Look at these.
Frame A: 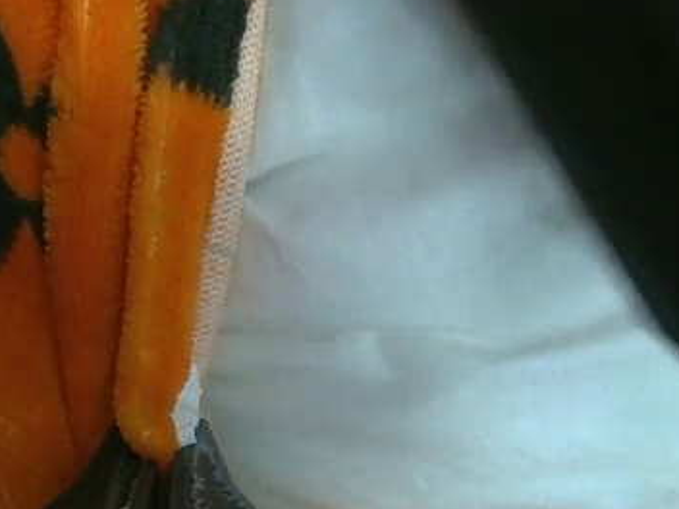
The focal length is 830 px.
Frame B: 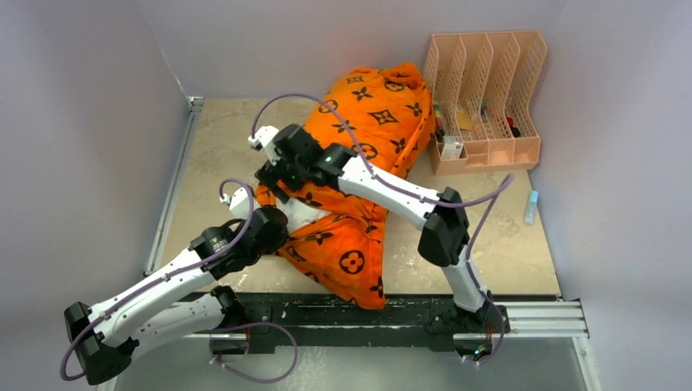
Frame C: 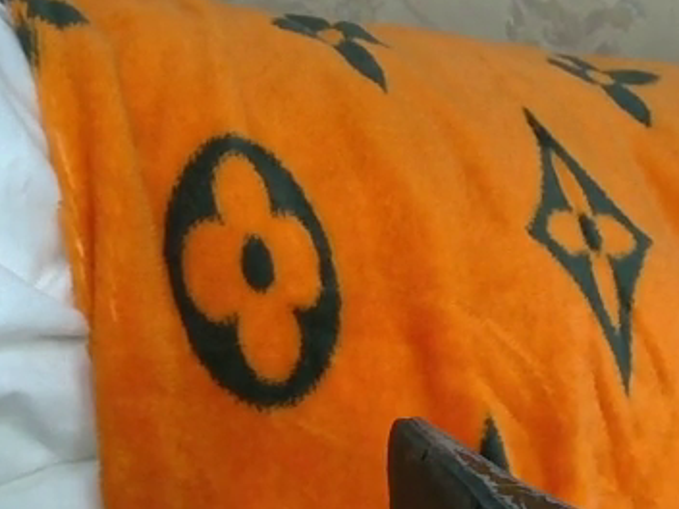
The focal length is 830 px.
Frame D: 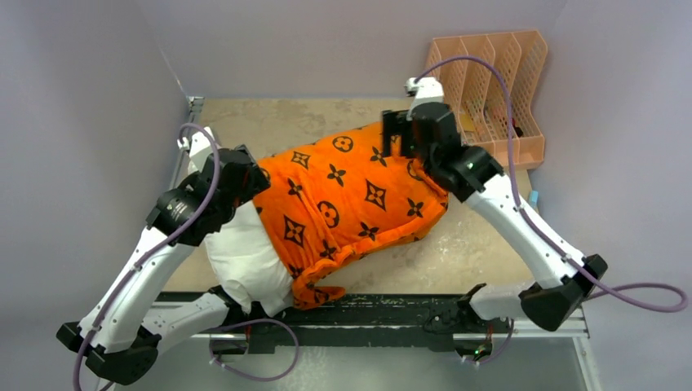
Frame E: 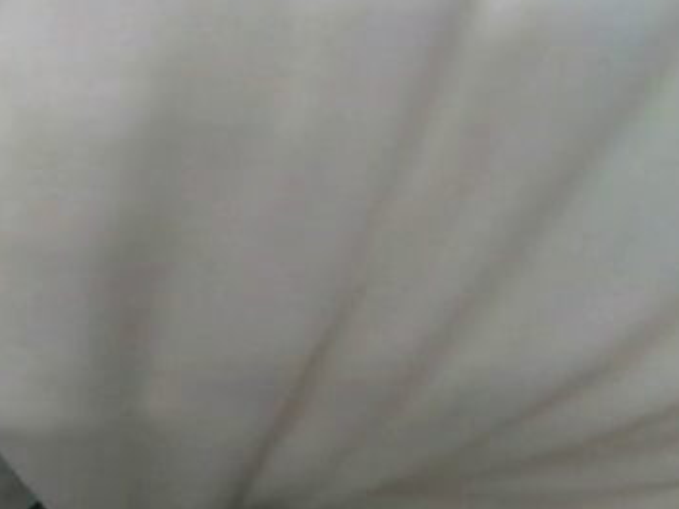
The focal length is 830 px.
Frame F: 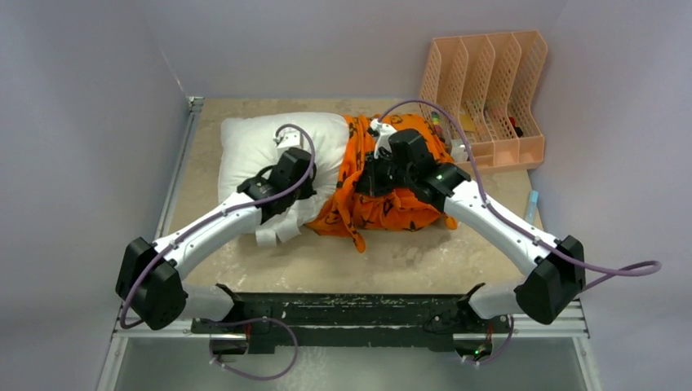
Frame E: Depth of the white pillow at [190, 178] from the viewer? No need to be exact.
11 cm or so.
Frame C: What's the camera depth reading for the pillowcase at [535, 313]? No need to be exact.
23 cm.
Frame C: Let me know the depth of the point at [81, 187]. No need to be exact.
Depth: 18 cm.
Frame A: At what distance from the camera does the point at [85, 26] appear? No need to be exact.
Its depth is about 10 cm.
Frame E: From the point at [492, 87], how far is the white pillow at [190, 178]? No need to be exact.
Roughly 4 cm.
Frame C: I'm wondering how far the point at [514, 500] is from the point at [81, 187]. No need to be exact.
roughly 12 cm
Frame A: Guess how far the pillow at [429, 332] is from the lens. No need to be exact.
Close to 13 cm.
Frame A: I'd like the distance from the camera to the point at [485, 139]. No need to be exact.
It's 13 cm away.
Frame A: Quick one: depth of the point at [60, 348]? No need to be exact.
Looks like 11 cm.
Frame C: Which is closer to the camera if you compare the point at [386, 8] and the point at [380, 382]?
Going with the point at [380, 382].
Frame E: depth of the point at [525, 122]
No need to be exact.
Its depth is about 12 cm.
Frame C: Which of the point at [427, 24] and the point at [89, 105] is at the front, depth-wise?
The point at [89, 105], by the look of it.
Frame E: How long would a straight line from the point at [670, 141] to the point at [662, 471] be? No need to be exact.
~5 cm
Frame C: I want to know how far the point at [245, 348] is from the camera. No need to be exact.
19 cm from the camera.
